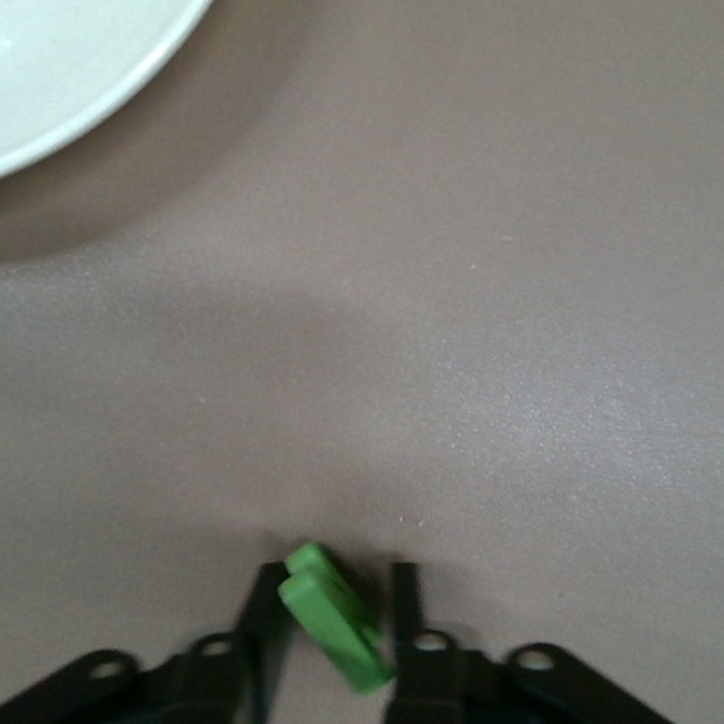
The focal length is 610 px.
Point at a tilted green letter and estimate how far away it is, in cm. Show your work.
Location: (337, 626)
Endpoints: (289, 556), (383, 685)
Span in the image = sqrt((383 - 289)**2 + (685 - 556)**2) = 160 px
True span ~ 3.7 cm
Depth = focal length * true span / span in the image = 610 * 3.7 / 160 = 14.1 cm
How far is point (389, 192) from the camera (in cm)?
16.1
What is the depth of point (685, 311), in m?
0.167
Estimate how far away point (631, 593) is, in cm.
16.5
